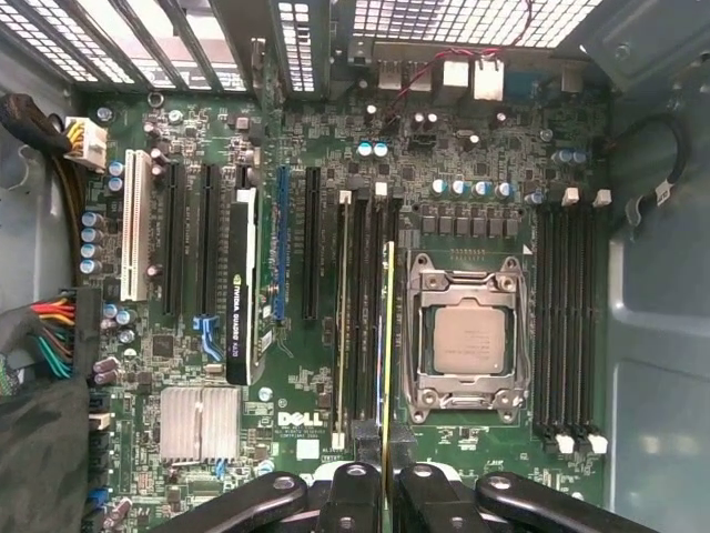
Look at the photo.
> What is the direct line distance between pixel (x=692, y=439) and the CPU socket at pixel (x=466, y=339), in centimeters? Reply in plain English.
The distance from pixel (x=692, y=439) to the CPU socket at pixel (x=466, y=339) is 11.8cm.
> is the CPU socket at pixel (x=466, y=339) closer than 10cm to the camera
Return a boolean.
False
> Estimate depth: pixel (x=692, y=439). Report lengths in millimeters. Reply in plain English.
The camera sees pixel (x=692, y=439) at a depth of 213mm.
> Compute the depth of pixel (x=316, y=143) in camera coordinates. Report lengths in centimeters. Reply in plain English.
The depth of pixel (x=316, y=143) is 26.8cm.
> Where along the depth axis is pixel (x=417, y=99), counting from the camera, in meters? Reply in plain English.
The camera sees pixel (x=417, y=99) at a depth of 0.264m.
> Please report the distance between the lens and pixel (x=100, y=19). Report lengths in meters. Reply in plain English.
Pixel (x=100, y=19) sits 0.189m from the camera.
